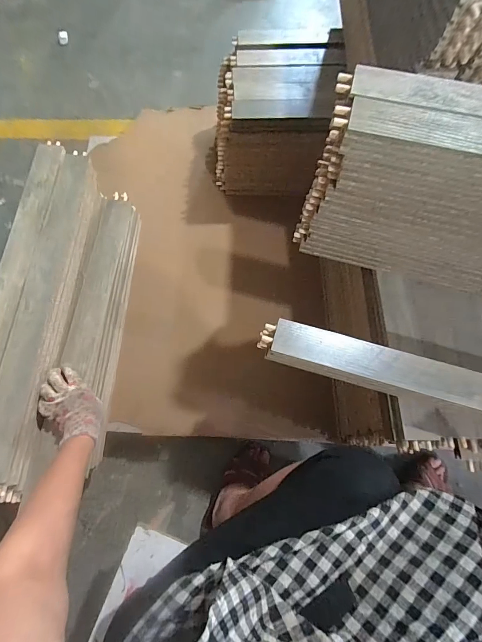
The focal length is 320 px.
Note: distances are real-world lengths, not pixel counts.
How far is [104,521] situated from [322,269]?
86.0cm

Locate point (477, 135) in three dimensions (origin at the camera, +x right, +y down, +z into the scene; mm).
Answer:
(255, -200, 393)

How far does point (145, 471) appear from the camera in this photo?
80.8cm

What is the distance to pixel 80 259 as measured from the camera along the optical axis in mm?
672

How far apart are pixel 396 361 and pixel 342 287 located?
30.7 centimetres

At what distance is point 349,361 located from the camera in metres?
0.51

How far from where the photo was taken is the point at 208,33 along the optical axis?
4.330 feet

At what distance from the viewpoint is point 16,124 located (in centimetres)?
116.1

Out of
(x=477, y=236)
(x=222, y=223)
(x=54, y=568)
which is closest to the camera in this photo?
(x=54, y=568)

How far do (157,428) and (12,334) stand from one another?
1.213 ft

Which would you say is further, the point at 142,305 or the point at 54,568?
the point at 142,305

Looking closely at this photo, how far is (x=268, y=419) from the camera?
78.0 centimetres

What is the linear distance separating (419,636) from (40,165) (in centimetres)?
96.9

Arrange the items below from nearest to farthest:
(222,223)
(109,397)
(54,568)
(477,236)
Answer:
(54,568) → (477,236) → (109,397) → (222,223)

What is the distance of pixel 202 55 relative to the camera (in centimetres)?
129.8

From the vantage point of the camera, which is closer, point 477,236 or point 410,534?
point 410,534

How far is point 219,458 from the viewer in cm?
83.3

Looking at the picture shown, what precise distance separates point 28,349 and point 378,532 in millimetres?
617

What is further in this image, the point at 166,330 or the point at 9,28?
the point at 9,28

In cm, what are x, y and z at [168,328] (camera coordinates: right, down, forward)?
(-19.0, 2.4, 80.2)

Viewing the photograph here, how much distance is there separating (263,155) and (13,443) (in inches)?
33.57

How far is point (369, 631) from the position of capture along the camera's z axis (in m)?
0.37

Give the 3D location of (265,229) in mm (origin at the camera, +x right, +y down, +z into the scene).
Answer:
(60, -244, 905)
